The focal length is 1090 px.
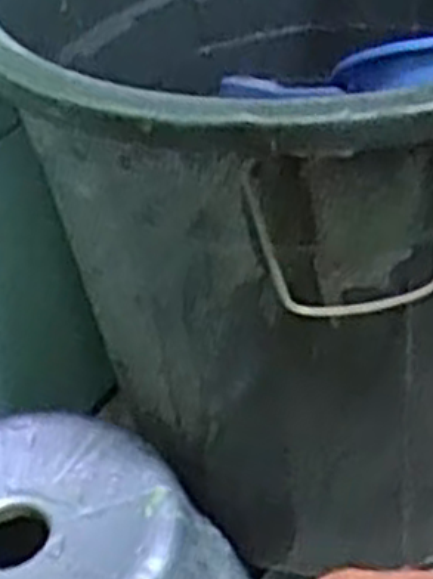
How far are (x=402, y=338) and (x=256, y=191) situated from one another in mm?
128

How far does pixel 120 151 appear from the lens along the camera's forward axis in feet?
1.649

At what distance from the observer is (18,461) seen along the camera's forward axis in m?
0.660

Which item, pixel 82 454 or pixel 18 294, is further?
pixel 18 294

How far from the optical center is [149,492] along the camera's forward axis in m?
0.621

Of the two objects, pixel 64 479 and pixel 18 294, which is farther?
pixel 18 294

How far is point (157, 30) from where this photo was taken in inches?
30.66

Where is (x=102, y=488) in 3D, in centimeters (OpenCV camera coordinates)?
(-6.5, 11.4, 63.3)

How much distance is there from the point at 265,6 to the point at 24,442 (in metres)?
0.352

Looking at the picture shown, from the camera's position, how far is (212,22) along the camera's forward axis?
2.626 feet

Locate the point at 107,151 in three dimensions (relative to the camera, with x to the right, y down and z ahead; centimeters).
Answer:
(-5.0, -6.4, 51.0)

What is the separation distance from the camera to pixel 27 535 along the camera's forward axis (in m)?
0.618

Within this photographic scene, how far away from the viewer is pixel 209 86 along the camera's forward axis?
80.4cm

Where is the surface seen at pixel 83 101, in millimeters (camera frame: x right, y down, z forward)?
(-57, -81, 477)

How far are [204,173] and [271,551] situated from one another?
0.999 ft

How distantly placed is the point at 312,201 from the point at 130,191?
9.5cm

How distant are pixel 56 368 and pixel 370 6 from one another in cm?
34.4

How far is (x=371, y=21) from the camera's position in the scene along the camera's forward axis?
2.611ft

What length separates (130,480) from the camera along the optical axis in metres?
0.632

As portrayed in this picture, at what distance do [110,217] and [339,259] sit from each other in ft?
0.404
